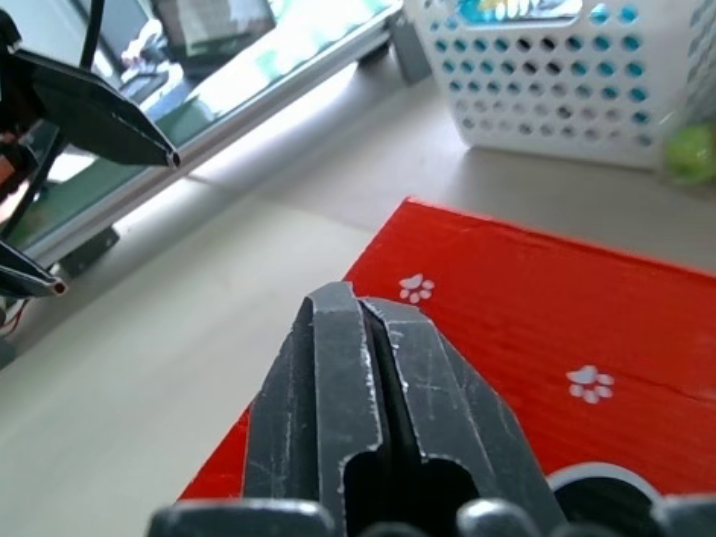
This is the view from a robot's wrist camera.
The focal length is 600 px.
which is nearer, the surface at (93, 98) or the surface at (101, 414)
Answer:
the surface at (93, 98)
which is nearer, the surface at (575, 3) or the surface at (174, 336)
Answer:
the surface at (575, 3)
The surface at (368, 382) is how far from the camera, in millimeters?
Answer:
71 millimeters
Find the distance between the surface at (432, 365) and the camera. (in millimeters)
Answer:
75 millimeters
